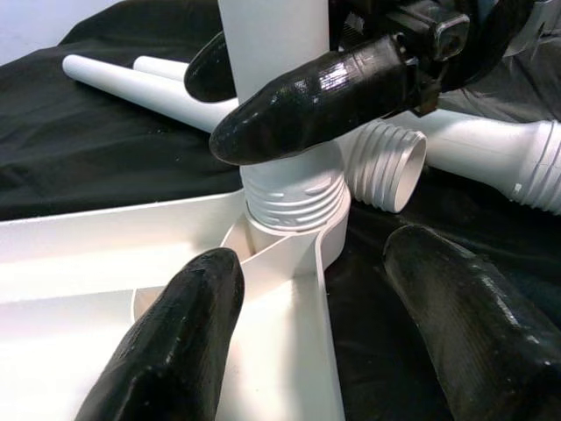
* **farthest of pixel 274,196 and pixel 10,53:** pixel 10,53
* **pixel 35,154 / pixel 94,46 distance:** 10.0 inches
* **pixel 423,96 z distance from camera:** 4.9 inches
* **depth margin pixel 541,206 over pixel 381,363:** 1.6 inches
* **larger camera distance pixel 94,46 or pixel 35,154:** pixel 94,46
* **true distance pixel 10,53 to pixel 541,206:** 25.8 inches
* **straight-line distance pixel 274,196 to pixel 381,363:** 3.8 inches
